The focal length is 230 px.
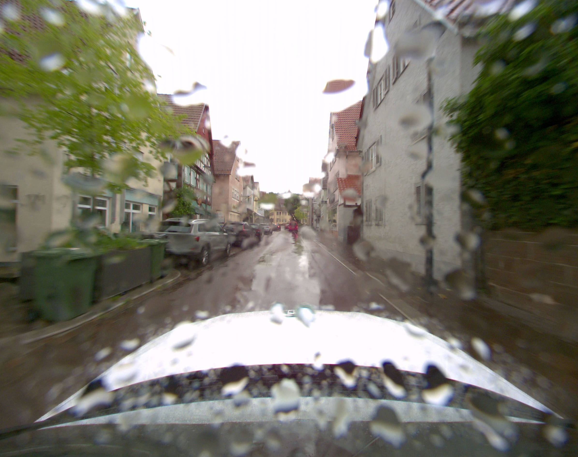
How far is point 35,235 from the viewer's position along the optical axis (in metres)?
7.54

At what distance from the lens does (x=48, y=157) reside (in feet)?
24.7

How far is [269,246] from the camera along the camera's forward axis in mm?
15660

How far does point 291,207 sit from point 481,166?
6625 centimetres

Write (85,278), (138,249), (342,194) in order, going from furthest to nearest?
(342,194) > (138,249) > (85,278)

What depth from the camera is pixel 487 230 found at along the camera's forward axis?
14.9 ft

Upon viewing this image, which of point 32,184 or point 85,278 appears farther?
point 32,184

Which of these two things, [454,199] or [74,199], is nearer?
[454,199]

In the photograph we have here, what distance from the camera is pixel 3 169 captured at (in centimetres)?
742

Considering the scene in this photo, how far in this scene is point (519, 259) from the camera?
3.95 meters

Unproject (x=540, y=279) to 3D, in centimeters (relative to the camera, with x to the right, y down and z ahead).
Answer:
(390, 78, 364)

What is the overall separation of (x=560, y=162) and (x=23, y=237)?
12.9m

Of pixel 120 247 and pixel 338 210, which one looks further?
pixel 338 210

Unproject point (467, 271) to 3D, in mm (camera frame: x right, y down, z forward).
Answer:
(4002, 941, 5246)

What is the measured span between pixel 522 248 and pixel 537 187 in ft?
3.53

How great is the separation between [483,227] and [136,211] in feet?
47.3

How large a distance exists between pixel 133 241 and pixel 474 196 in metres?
7.17

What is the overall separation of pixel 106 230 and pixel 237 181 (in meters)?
29.9

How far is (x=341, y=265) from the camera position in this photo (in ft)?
27.3

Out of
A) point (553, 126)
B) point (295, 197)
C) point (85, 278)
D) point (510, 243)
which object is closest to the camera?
point (553, 126)

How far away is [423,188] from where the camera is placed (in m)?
6.69

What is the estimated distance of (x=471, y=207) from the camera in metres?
4.84

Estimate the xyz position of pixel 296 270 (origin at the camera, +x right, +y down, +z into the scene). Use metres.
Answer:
(0.22, 1.32, 7.45)
